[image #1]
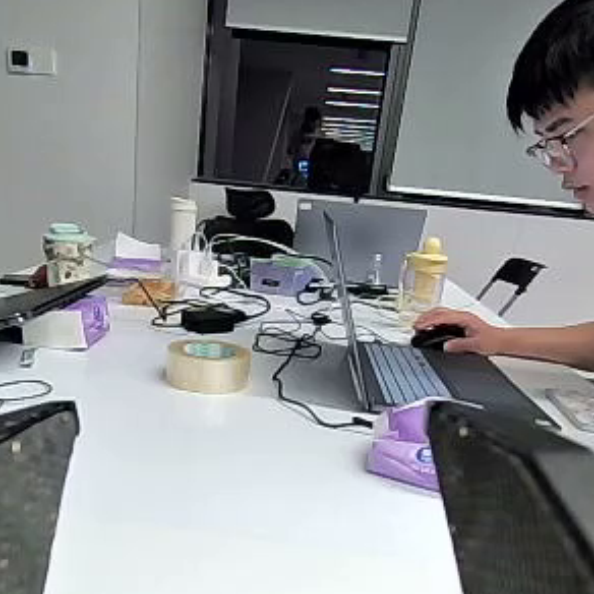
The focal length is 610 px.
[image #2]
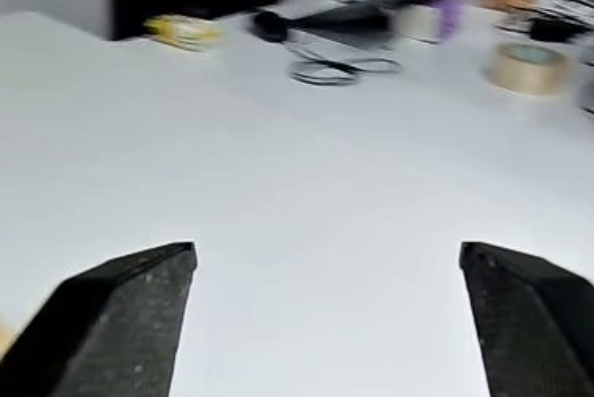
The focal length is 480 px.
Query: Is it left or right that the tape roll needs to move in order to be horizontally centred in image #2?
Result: left
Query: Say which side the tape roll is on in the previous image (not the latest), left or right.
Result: left
